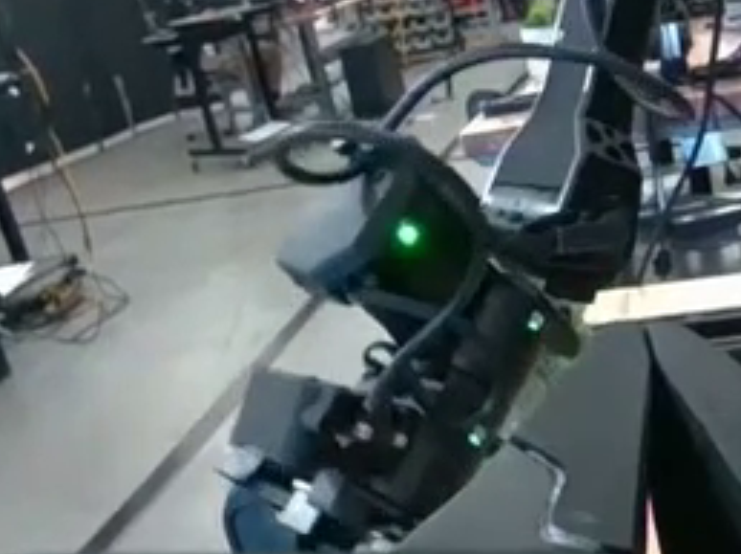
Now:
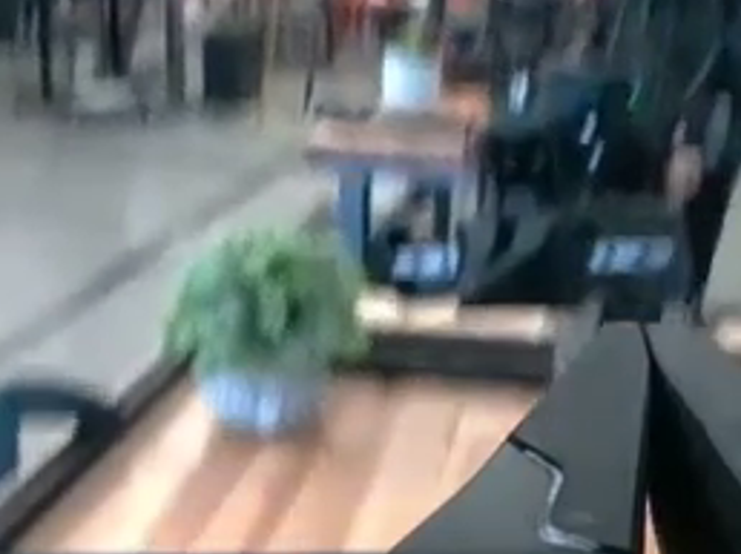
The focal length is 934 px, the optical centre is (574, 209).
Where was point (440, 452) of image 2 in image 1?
hidden
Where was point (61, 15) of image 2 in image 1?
[209, 63]
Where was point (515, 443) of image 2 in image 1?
on the gripper
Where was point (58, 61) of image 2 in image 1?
[217, 107]
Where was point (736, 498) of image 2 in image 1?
on the gripper
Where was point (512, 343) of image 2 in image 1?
out of view
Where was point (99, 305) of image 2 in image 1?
[308, 328]
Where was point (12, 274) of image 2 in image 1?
[227, 314]
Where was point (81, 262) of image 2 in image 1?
[283, 291]
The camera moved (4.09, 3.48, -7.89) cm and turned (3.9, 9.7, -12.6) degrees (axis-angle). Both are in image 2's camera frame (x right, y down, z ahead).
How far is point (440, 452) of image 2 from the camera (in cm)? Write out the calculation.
Same point in image 1: hidden, so can't triangulate
Estimated depth ~ 69.1 cm
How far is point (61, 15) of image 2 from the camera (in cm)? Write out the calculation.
Same point in image 1: (209, 63)
Lens distortion: small
Corrected for the turn = (209, 63) rotated by (-3.9, -9.7, 12.6) degrees = (57, 19)
Disparity in x = 57 - 61 = -4 px, too small to triangulate
Estimated depth ~ 548.8 cm
